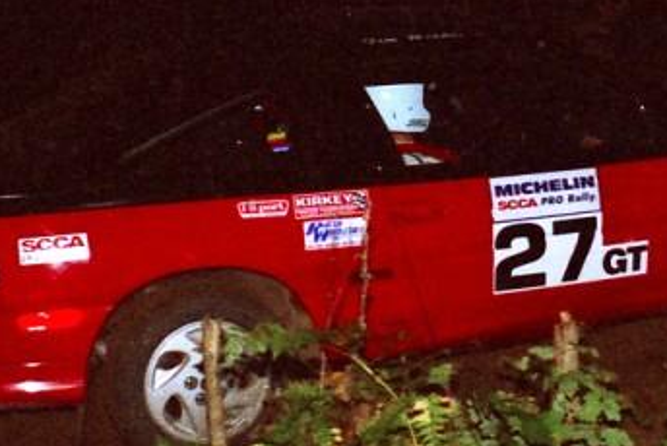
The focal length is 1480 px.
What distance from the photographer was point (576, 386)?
428 centimetres

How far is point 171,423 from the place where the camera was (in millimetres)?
5696

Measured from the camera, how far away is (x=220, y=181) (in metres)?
5.63

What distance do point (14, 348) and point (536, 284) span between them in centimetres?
209

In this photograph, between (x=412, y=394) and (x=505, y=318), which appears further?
(x=505, y=318)

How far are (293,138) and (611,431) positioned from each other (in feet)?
6.35

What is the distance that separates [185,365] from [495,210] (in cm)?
137

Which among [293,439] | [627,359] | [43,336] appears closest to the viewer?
[293,439]

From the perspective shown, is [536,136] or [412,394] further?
[536,136]

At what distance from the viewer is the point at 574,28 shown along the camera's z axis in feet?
43.6

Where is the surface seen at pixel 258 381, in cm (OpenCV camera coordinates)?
(-28, 60, 567)

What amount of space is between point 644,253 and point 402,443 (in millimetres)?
2561

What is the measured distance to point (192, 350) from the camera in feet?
18.7

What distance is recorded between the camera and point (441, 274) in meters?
5.88

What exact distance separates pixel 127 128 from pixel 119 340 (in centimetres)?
80

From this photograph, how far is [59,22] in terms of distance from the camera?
475 inches

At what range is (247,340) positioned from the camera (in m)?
4.08

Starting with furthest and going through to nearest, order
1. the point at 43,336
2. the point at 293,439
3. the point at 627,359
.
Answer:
1. the point at 627,359
2. the point at 43,336
3. the point at 293,439

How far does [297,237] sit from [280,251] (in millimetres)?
85

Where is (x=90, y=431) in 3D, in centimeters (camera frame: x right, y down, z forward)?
(-96, 83, 592)

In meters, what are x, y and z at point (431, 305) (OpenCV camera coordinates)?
(0.39, 0.33, 5.91)

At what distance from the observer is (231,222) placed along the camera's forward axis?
18.4 ft
